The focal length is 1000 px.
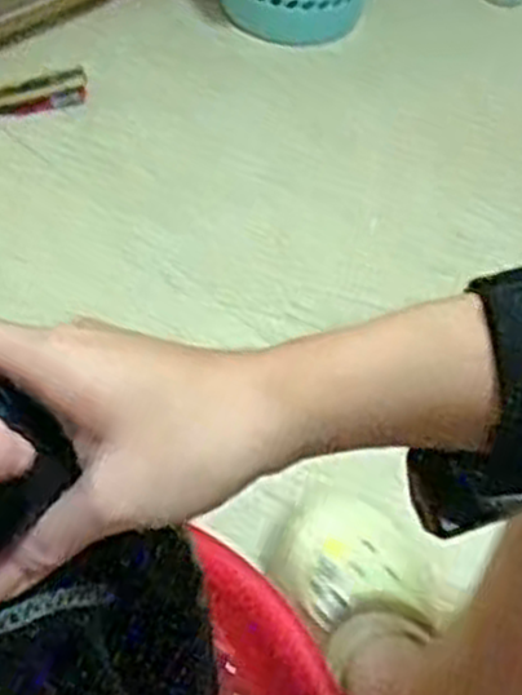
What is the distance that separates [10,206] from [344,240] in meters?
0.34

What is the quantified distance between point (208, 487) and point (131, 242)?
69.7 centimetres

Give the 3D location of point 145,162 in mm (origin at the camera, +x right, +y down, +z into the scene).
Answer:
(-127, -203, 1079)

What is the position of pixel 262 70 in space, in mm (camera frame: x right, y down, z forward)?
(2, -344, 1204)

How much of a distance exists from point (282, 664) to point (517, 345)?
1.311ft

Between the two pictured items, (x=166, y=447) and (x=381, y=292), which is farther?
(x=381, y=292)

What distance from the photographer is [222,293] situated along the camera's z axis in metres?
0.99

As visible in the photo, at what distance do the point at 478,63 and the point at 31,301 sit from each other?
28.41 inches

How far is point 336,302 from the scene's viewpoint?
998mm

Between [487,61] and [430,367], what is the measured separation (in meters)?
1.11

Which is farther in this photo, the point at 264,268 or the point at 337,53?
the point at 337,53

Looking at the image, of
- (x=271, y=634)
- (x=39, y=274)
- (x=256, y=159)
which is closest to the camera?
(x=271, y=634)

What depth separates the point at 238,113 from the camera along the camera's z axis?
1154mm

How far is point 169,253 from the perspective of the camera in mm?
994

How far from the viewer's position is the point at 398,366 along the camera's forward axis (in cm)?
32.2

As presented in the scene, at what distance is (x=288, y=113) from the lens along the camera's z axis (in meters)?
1.17

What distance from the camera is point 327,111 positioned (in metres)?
1.18

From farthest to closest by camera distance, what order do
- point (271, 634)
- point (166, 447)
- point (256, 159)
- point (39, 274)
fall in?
point (256, 159) > point (39, 274) > point (271, 634) > point (166, 447)

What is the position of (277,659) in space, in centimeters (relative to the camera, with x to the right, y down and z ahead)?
(1.1, 18.9, 66.7)

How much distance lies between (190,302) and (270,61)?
1.304 ft

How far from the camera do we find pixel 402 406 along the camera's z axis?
0.32 m

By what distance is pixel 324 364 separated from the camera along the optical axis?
325 mm

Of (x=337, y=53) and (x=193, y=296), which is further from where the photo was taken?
(x=337, y=53)
